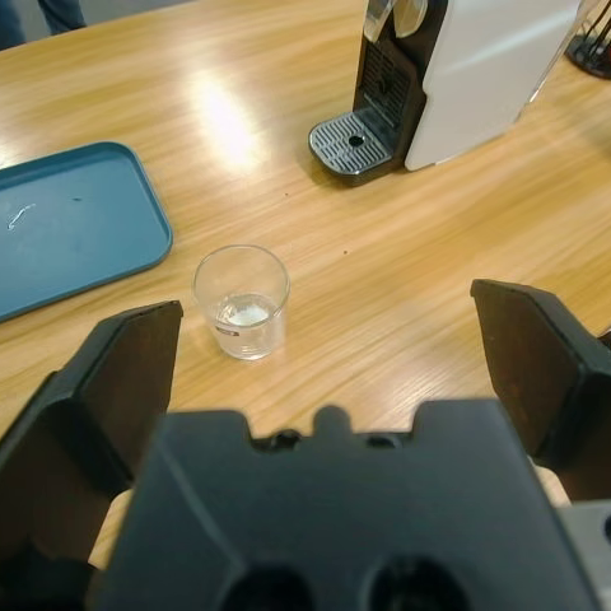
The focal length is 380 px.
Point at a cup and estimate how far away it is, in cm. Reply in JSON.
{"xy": [239, 280], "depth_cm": 35.6}
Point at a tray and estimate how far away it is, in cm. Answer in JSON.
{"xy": [4, 242], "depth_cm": 36.2}
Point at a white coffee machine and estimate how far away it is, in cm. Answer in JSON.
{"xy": [452, 69], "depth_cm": 34.0}
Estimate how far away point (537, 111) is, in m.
0.52
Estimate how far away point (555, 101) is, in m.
0.54
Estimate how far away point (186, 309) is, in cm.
35.8
